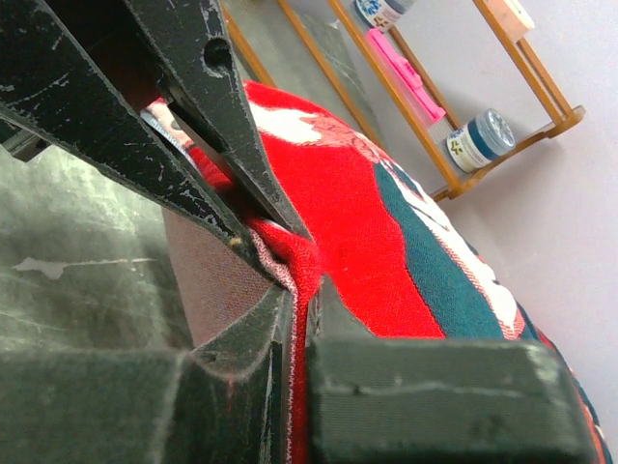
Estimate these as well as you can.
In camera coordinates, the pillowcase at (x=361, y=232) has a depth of 17.3 cm.
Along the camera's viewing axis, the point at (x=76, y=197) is 39.3 cm out.
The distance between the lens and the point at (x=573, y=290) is 58.4 cm.
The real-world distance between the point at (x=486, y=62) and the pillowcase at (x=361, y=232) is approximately 62.2 cm.
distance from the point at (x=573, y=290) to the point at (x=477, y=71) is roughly 37.4 cm
